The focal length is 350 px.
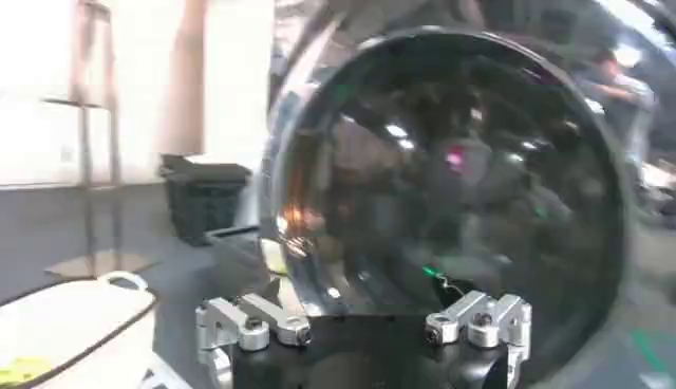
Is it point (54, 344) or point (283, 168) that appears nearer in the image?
point (283, 168)

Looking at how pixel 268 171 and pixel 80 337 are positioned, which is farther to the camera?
pixel 80 337

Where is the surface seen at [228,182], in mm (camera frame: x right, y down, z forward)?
(-577, -97, 1778)

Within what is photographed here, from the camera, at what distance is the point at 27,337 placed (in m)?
0.81

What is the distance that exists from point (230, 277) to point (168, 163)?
941mm

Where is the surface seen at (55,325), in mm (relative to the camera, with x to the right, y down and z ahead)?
(-716, 308, 864)

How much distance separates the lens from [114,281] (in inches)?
55.18

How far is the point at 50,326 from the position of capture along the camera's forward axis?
85.4 centimetres

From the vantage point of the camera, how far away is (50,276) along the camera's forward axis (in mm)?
1395

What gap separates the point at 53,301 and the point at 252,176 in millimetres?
1110

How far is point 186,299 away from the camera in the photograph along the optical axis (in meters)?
1.34

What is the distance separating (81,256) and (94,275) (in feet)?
0.89

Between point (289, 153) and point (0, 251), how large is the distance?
5.898 ft

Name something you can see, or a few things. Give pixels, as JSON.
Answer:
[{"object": "dryer door", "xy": [444, 180]}]

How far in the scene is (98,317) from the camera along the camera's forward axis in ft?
3.00

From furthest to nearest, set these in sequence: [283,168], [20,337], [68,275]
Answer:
[68,275], [20,337], [283,168]

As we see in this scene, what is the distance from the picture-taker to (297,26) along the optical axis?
554 millimetres

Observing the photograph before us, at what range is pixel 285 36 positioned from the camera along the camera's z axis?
1.879ft
